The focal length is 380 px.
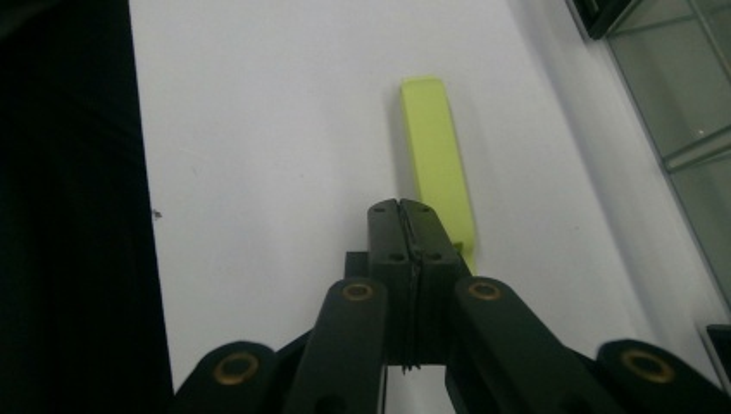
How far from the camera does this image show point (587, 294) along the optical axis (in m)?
0.108

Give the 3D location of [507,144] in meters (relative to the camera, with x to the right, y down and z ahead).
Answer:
(0.046, -0.020, 0.119)

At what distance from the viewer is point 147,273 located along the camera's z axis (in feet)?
0.606

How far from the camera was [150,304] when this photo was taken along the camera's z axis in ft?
0.590

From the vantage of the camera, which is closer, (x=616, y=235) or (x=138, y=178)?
(x=616, y=235)

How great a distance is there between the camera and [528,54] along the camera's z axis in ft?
0.414

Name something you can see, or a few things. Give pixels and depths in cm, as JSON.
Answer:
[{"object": "yellow-green strip", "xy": [438, 163], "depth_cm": 11.0}]

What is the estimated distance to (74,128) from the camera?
0.205m

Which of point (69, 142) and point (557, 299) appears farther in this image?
point (69, 142)

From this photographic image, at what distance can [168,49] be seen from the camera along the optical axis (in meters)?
0.134

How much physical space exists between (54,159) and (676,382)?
0.243 m

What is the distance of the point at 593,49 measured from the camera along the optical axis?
125 millimetres

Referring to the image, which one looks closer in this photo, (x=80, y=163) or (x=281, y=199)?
(x=281, y=199)

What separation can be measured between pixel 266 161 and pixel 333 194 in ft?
0.082

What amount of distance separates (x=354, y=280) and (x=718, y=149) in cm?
9.8

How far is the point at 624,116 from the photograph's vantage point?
119 millimetres

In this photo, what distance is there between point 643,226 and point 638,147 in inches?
0.99

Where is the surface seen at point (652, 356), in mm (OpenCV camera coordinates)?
(41, 21, 53)
